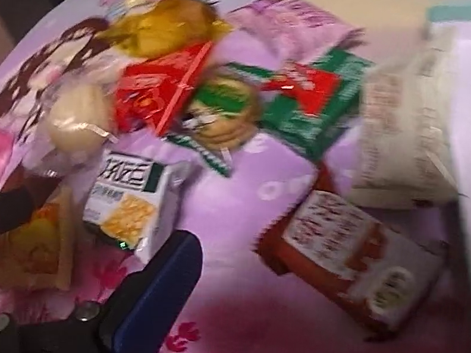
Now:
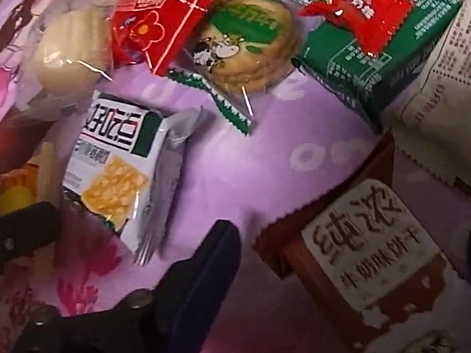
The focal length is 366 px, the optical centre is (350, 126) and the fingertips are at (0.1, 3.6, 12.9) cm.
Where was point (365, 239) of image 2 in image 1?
[326, 227]
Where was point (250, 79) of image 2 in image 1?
[228, 139]
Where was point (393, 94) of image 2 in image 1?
[329, 142]
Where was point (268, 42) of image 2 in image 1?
[239, 111]
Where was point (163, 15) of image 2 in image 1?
[160, 92]
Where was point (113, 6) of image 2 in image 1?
[112, 84]
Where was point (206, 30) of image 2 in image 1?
[192, 104]
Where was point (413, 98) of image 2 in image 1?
[342, 142]
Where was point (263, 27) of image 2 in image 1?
[234, 100]
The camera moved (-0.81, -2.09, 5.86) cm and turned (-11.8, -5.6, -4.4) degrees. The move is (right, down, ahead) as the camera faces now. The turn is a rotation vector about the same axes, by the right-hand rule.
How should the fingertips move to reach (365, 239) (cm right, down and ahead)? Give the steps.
In image 1: (326, 227)
Lens distortion: small
Corrected for the turn = (326, 227) rotated by (11.8, 5.6, 4.4) degrees = (358, 148)
Disparity in y = 148 - 239 = -91 px
Pixels from centre = 148 - 126 = 22 px
Depth = (focal length * move down - pixels from centre * move ahead) / disparity = (366 * (-2.09) - 22 * 5.86) / (-91) = (-764.94 - 128.92) / (-91) = -893.86 / (-91) = 9.8 cm
Right of the camera ≈ 0.4 cm
Down from the camera ≈ 3.2 cm
From the fingertips = (right, down, depth) - fingertips = (0.4, 3.2, 9.8) - (0.1, 3.6, 12.9) = (0.3, -0.4, -3.1) cm
Between the fingers? maybe
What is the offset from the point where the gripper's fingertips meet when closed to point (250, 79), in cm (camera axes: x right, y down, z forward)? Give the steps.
In image 1: (228, 139)
Lens distortion: small
Corrected for the turn = (228, 139) rotated by (11.8, 5.6, 4.4) degrees = (267, 56)
Disparity in y = 56 - 79 = -23 px
Pixels from centre = 56 - 126 = -70 px
Depth = (focal length * move down - pixels from centre * move ahead) / disparity = (366 * (-2.09) - (-70) * 5.86) / (-23) = (-764.94 - (-410.2)) / (-23) = -354.74 / (-23) = 15.4 cm
Right of the camera = (x - centre x) * depth / focal length = (250 - 350) * 15.4 / 366 = -4.2 cm
Down from the camera = (y - centre y) * depth / focal length = (79 - 126) * 15.4 / 366 = -2.0 cm
From the fingertips = (right, down, depth) - fingertips = (-4.2, -2.0, 15.4) - (0.1, 3.6, 12.9) = (-4.3, -5.6, 2.5) cm
Between the fingers? no
